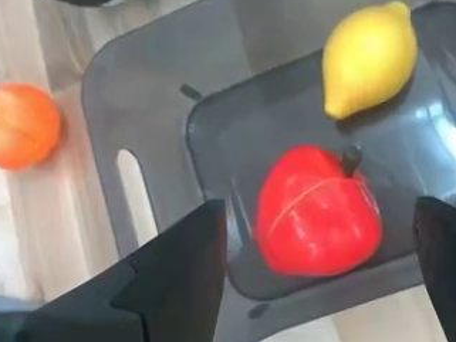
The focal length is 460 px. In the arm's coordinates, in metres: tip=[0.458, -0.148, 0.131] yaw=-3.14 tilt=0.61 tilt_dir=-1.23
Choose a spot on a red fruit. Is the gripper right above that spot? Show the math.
Red fruit: at (317, 207)
Going straight down, the gripper lands at: (349, 222)
Error right in the image ≈ -0.013 m
Error up in the image ≈ 0.006 m
Image right, in the arm's axes = (cos(yaw), sin(yaw)) = (cos(-3.14), sin(-3.14)) = (-1.000, -0.002)
Image up, in the arm's axes = (-sin(yaw), cos(yaw)) = (0.002, -1.000)
Move = error right × image right + error up × image up = -0.013 × (-1.000, -0.002) + 0.006 × (0.002, -1.000) = (0.013, -0.006) m
Target = tip + move = (0.458, -0.148) + (0.013, -0.006) = (0.471, -0.154) m
Distance to move = √(0.013² + (-0.006)²) = 0.014 m
Lined up (within 0.02 m)? 0.014 < 0.02, so yes
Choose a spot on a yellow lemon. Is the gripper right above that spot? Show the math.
Yellow lemon: at (371, 58)
Going straight down, the gripper lands at: (349, 222)
Error right in the image ≈ 0.011 m
Error up in the image ≈ 0.074 m
Image right, in the arm's axes = (cos(yaw), sin(yaw)) = (cos(-3.14), sin(-3.14)) = (-1.000, -0.002)
Image up, in the arm's axes = (-sin(yaw), cos(yaw)) = (0.002, -1.000)
Move = error right × image right + error up × image up = 0.011 × (-1.000, -0.002) + 0.074 × (0.002, -1.000) = (-0.011, -0.074) m
Target = tip + move = (0.458, -0.148) + (-0.011, -0.074) = (0.447, -0.222) m
Distance to move = √((-0.011)² + (-0.074)²) = 0.075 m
Lined up (within 0.02 m)? 0.075 ≥ 0.02, so no
